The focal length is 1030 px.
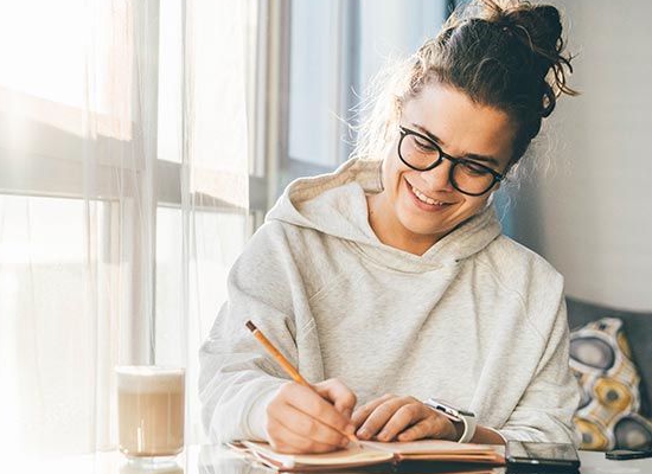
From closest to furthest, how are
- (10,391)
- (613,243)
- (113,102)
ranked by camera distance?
1. (10,391)
2. (113,102)
3. (613,243)

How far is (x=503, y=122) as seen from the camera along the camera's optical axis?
151cm

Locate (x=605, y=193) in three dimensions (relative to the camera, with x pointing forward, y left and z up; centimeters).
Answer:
(373, -100, 15)

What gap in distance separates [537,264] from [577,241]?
2150 mm

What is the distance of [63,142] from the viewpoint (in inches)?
59.5

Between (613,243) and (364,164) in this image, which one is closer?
(364,164)

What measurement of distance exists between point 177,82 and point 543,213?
2.08 meters

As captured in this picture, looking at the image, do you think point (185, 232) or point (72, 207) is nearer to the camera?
point (72, 207)

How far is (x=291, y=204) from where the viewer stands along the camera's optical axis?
162cm

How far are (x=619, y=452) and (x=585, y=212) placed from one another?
250cm

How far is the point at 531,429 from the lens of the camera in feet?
4.49

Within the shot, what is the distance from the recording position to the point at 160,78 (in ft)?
6.37

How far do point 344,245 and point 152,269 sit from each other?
0.42 meters

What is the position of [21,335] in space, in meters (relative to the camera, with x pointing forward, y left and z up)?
(1.37, 0.41, -0.13)

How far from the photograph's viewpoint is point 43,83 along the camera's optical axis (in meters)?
1.44

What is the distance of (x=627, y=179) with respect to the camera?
3.71m

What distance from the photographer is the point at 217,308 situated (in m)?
2.30

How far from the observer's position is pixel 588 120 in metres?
3.76

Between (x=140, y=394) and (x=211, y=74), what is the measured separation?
1267 mm

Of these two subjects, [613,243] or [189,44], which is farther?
[613,243]

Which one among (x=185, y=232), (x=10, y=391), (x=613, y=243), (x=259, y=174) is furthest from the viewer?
(x=613, y=243)

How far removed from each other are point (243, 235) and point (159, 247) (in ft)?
1.52

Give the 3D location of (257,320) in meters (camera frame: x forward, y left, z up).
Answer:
(1.41, 0.09, -0.11)
